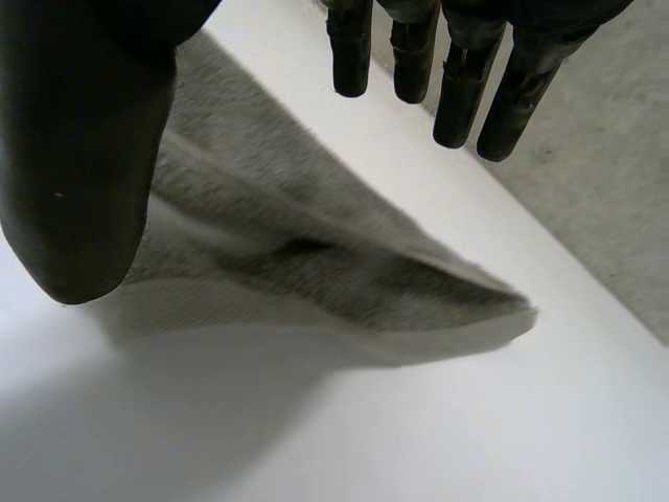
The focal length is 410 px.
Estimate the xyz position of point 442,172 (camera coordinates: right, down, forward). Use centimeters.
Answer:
(14.6, -9.9, 53.9)

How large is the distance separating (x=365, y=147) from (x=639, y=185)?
1.216ft

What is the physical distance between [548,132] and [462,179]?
15.1 centimetres

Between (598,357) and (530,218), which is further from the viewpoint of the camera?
(530,218)

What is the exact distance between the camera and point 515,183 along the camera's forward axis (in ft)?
2.04

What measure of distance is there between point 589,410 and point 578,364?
54mm

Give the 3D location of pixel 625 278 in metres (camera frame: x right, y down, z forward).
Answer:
(0.410, 0.043, 0.567)

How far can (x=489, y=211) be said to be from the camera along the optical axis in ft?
1.78

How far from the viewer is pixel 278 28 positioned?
551 millimetres

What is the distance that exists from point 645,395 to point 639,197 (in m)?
0.25

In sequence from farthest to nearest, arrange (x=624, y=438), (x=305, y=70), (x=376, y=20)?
(x=376, y=20) > (x=305, y=70) > (x=624, y=438)

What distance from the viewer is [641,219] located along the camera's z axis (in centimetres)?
54.2

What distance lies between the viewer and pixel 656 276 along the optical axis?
1.792ft

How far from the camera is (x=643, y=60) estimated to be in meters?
0.51

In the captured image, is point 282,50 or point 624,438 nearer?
point 624,438

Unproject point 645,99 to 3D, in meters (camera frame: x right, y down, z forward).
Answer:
(0.395, -0.186, 0.513)

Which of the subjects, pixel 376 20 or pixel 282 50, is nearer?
pixel 282 50

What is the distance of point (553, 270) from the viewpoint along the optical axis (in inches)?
21.05

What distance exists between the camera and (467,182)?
0.56 m

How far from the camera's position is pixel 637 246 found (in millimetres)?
552

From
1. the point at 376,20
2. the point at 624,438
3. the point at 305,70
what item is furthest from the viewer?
the point at 376,20

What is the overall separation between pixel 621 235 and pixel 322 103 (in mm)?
442

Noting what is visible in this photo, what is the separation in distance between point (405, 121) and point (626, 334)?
401mm
